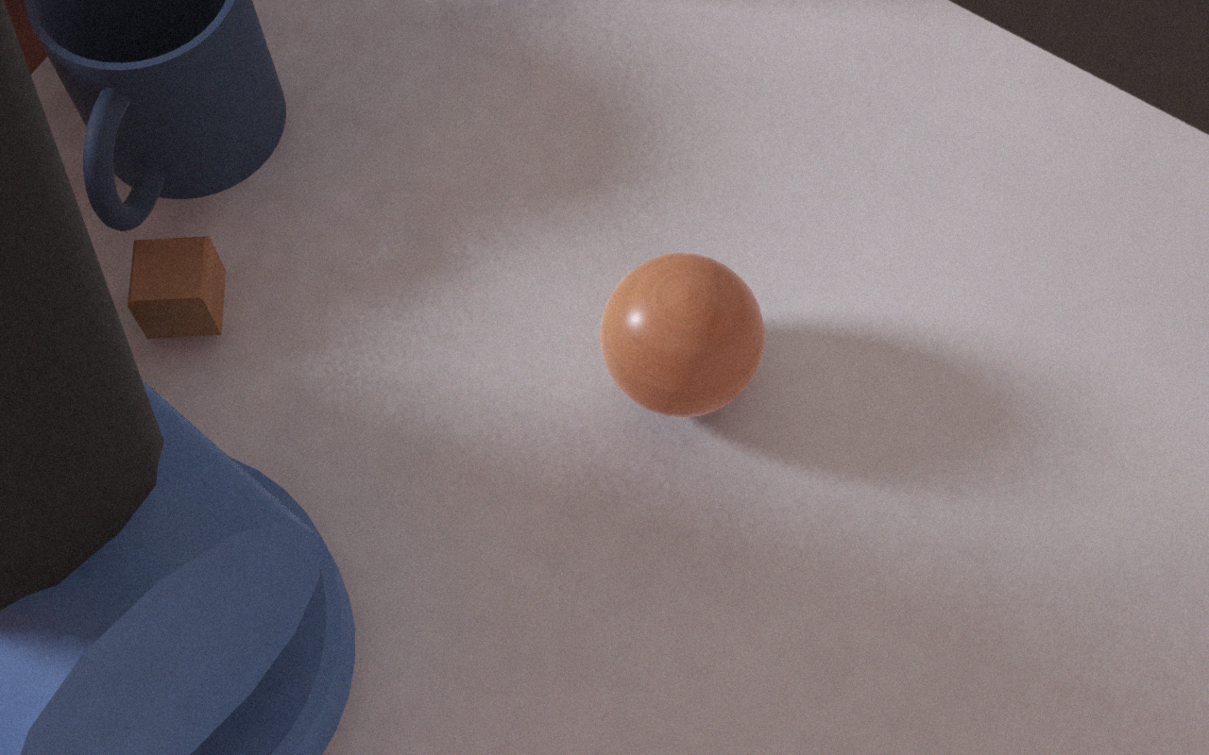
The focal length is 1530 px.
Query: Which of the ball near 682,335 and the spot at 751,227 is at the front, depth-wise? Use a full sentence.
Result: Between the spot at 751,227 and the ball near 682,335, the nearer to the camera turns out to be the ball near 682,335.
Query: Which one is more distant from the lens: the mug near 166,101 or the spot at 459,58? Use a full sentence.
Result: Comparing the spot at 459,58 and the mug near 166,101, the more distant object is the spot at 459,58.
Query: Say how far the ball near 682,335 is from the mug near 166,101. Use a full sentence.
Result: The mug near 166,101 lies at a distance from the ball near 682,335 of about 20.1 centimetres.
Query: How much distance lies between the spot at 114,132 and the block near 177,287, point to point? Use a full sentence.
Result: The distance from the spot at 114,132 to the block near 177,287 is 5.7 centimetres.
